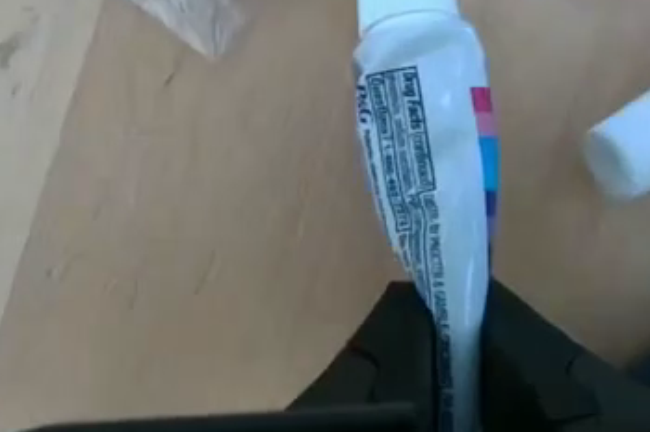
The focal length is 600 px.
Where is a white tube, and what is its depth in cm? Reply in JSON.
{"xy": [426, 108], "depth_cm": 9.1}
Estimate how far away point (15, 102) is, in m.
0.11
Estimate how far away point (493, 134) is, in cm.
9.5
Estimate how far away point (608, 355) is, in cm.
12.3
